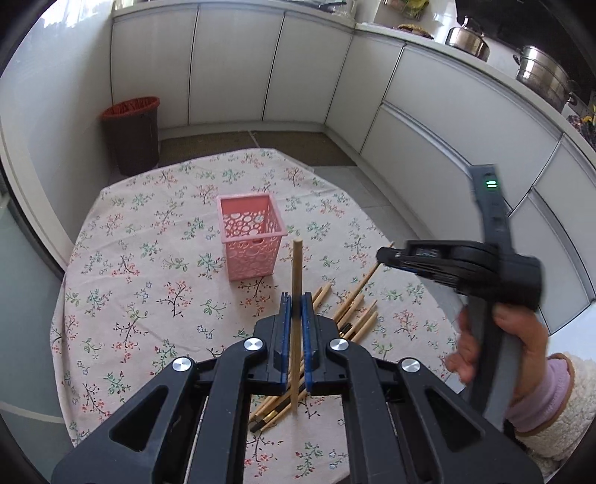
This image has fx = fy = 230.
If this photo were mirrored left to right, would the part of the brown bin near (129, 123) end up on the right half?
Yes
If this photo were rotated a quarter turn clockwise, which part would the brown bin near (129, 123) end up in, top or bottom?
Top
